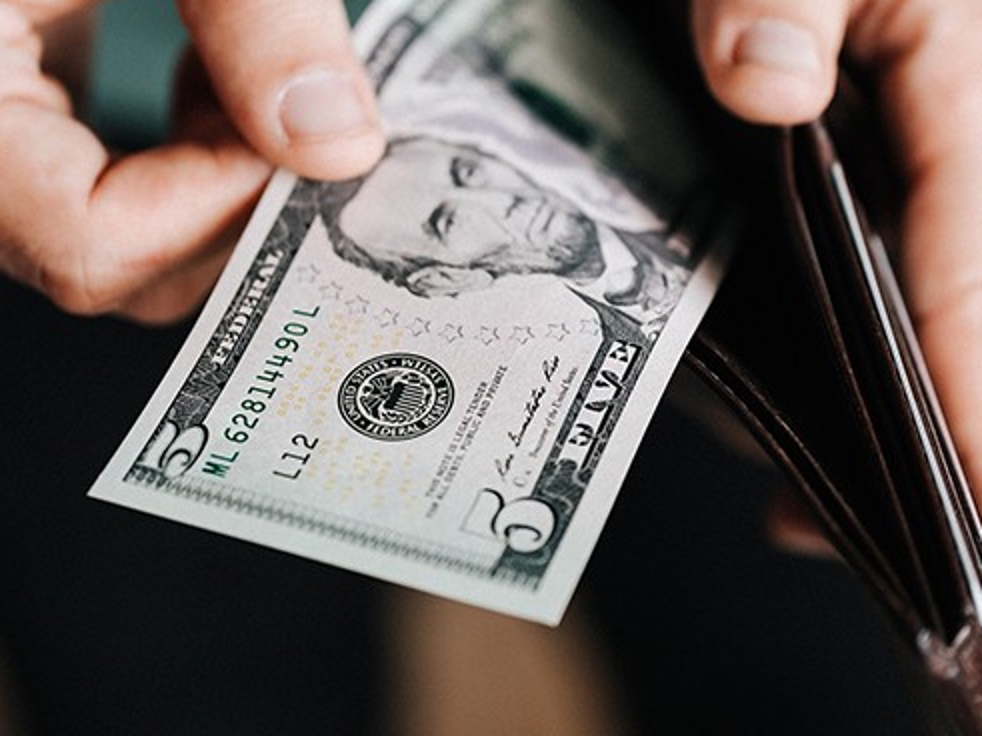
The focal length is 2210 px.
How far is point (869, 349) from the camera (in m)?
0.29
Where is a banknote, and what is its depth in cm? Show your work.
Pixel: (453, 295)
Edge pixels: (321, 559), (603, 1)
Span in the image = √((603 − 321)² + (559 − 1)²) = 625 px
Actual span ≈ 8.8 cm
Depth = focal length × actual span / span in the image = 2210 × 8.8 / 625 = 31.1 cm
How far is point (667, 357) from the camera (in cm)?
30.3
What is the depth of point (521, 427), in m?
0.30
